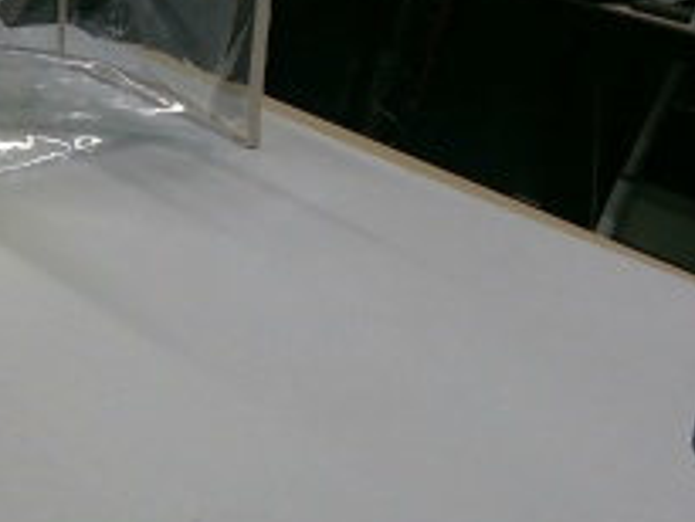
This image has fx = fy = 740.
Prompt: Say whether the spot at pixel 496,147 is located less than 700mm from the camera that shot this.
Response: nope

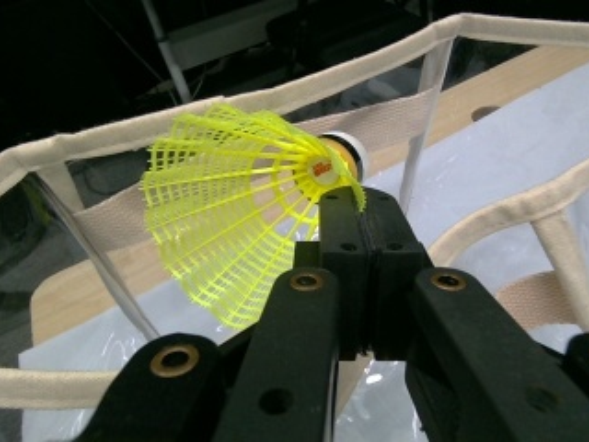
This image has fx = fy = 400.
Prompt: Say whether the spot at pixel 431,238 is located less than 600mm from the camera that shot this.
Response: yep

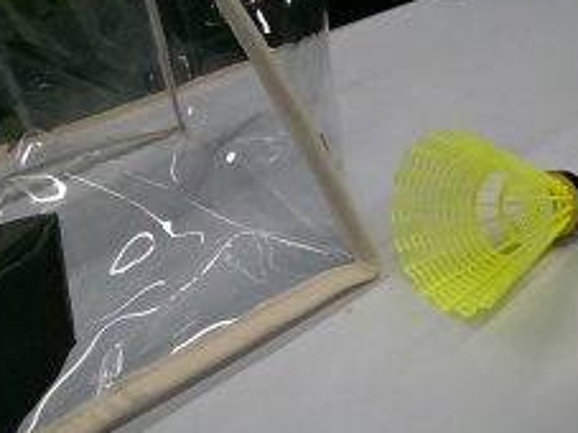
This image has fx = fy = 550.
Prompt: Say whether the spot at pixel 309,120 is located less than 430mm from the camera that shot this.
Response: yep

